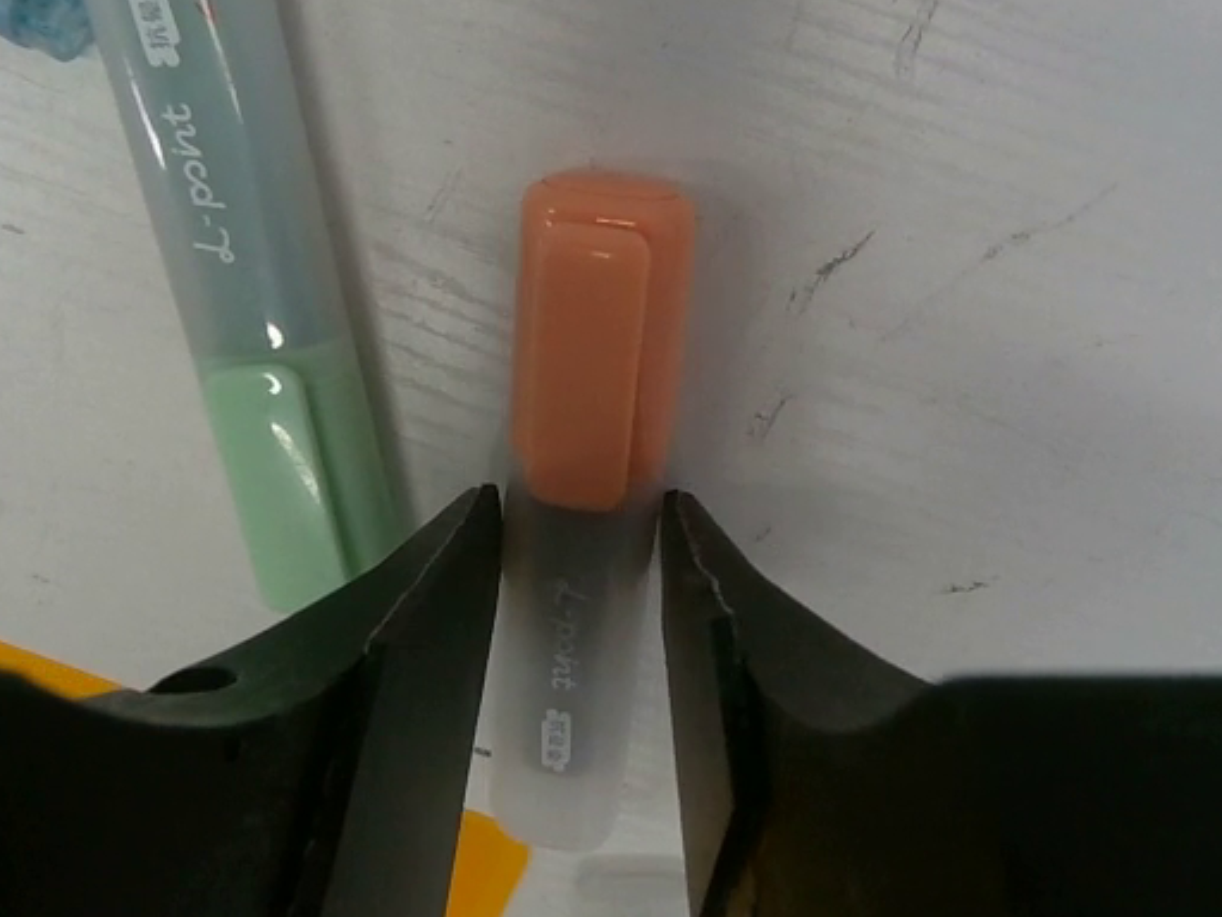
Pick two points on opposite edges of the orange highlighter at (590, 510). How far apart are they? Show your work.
Actual size: about 2.2 cm
Edges: (506, 505), (654, 515)
Size in the image = sqrt((654 - 506)^2 + (515 - 505)^2) = 148 px
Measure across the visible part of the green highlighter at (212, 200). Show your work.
Actual size: about 2.3 cm
Edges: (153, 217), (314, 172)
Size in the image = sqrt((314 - 153)^2 + (217 - 172)^2) = 167 px
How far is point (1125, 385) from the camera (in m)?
0.139
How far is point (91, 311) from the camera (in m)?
0.144
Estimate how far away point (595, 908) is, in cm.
19.0
